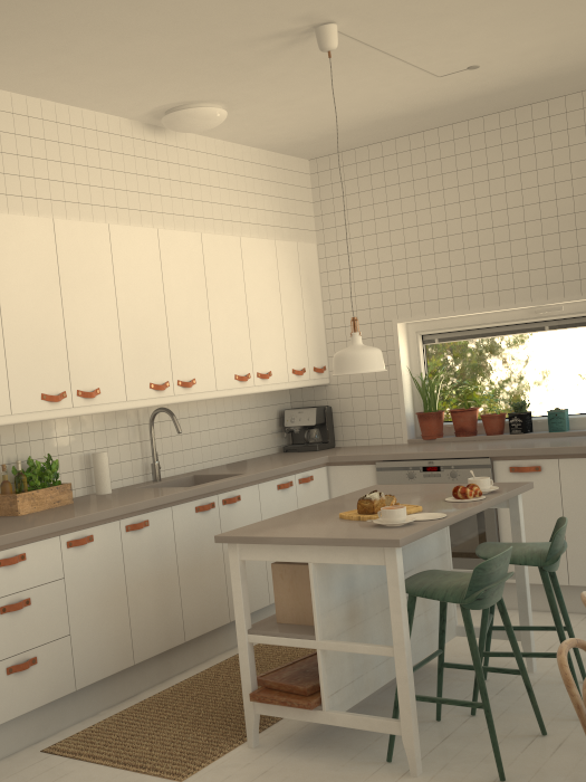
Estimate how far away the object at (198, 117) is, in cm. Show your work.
Opposite edges: (161, 117), (226, 117)
Actual size: about 34.6 cm
Apparent size = 226 - 161 = 65 px
Focal length: about 990 px
Depth = focal length * actual size / apparent size = 990 * 34.6 / 65 = 527.0 cm
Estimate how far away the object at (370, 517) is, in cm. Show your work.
Opposite edges: (339, 517), (422, 508)
Actual size: about 34.0 cm
Apparent size = sqrt((422 - 339)^2 + (517 - 508)^2) = 83 px
Depth = focal length * actual size / apparent size = 990 * 34.0 / 83 = 405.5 cm
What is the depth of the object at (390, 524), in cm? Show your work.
Opposite edges: (372, 523), (414, 520)
Actual size: about 15.9 cm
Apparent size = sqrt((414 - 372)^2 + (523 - 520)^2) = 42 px
Depth = focal length * actual size / apparent size = 990 * 15.9 / 42 = 374.8 cm
